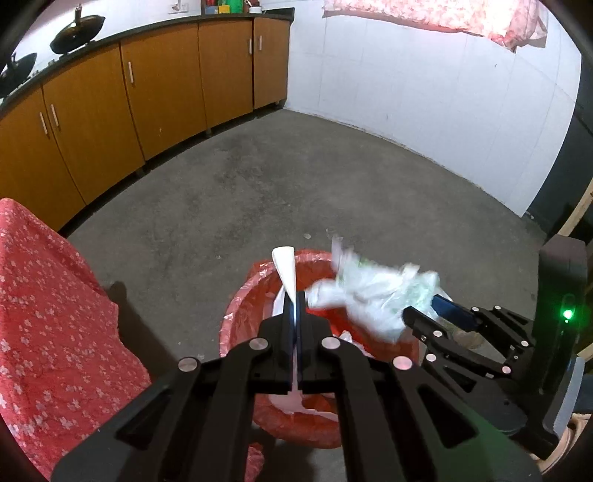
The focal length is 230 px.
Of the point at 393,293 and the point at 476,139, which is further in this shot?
the point at 476,139

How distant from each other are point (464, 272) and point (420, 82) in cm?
107.7

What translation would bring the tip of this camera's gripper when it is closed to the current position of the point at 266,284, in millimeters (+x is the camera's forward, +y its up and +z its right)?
(219, -33, -46)

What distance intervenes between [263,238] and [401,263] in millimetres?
465

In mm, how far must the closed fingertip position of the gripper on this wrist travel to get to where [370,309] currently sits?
101

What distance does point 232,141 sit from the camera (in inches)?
47.30

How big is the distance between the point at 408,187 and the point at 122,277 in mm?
1262

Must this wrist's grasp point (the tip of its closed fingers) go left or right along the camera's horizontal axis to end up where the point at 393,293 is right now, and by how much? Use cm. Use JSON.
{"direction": "right", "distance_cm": 8.9}

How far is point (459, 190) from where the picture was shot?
1.044 metres

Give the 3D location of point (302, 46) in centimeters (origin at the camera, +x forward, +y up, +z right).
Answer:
(117.8, 136.8, 4.1)

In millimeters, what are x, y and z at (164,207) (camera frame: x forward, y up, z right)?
(829, 138, -548)

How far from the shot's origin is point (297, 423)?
214 mm

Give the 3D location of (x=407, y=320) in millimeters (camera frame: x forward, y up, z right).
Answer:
(169, -67, 94)

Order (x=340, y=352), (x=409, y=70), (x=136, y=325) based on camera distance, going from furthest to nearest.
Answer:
1. (x=409, y=70)
2. (x=136, y=325)
3. (x=340, y=352)

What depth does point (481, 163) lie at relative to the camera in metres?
1.000

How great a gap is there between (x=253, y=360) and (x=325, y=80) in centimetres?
168.5

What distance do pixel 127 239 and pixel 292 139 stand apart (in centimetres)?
100.6

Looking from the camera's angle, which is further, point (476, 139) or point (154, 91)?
point (476, 139)

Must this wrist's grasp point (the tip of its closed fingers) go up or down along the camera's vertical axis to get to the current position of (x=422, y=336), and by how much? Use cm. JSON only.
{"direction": "down", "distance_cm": 3.6}

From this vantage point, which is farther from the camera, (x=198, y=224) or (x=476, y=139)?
(x=476, y=139)

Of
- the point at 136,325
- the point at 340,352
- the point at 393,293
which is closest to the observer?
the point at 340,352

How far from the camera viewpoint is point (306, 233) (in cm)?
76.5

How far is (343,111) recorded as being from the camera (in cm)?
138.2

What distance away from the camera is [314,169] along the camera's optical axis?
1024 millimetres

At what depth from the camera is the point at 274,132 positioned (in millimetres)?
1295

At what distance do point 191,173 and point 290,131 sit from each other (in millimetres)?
678

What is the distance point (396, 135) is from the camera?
127.5 centimetres
